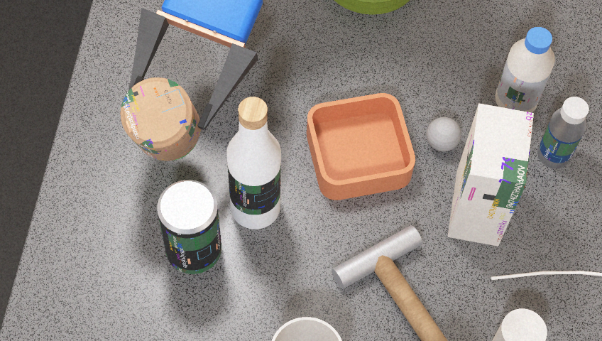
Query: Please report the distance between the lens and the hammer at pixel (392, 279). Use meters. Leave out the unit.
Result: 1.29
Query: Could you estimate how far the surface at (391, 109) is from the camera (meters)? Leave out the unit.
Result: 1.40
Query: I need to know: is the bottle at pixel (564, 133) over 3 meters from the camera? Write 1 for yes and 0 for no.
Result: 0
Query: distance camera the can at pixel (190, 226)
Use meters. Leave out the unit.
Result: 1.21
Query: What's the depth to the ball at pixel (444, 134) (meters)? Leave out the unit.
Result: 1.36
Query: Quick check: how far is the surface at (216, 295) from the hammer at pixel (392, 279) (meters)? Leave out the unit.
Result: 0.20
